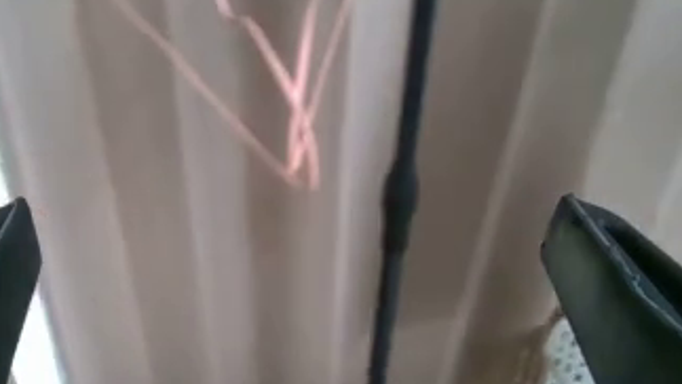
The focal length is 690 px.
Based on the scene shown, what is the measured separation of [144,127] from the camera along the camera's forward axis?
74.6 centimetres

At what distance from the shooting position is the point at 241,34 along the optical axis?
75.5 centimetres

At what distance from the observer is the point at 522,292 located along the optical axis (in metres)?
1.195

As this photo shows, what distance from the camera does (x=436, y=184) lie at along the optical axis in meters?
0.994

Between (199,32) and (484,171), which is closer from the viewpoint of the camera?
(199,32)

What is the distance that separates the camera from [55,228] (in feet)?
2.419

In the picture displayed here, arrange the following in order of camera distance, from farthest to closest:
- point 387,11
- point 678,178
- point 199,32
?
point 678,178, point 387,11, point 199,32

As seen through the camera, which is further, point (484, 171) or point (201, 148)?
point (484, 171)

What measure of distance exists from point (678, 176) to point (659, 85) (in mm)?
210

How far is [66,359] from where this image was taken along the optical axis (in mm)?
830

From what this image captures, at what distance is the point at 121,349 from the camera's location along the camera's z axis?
3.002 feet

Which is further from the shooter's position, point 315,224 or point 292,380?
point 292,380

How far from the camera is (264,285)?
996 millimetres

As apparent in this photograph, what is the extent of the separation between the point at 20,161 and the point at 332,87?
0.350 m

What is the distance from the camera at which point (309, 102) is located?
0.815m

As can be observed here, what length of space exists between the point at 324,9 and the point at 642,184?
65.4 cm

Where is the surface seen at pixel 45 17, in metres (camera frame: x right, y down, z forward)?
(-0.283, -0.167, 0.643)

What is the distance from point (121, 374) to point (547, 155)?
68.4 cm

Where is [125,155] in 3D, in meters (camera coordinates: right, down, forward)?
(-0.248, -0.043, 0.773)

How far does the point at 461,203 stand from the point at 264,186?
0.288 metres

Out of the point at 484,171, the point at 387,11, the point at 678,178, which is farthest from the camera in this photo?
the point at 678,178

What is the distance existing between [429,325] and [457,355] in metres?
0.125

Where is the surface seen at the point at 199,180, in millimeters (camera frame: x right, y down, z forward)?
(-166, -13, 796)
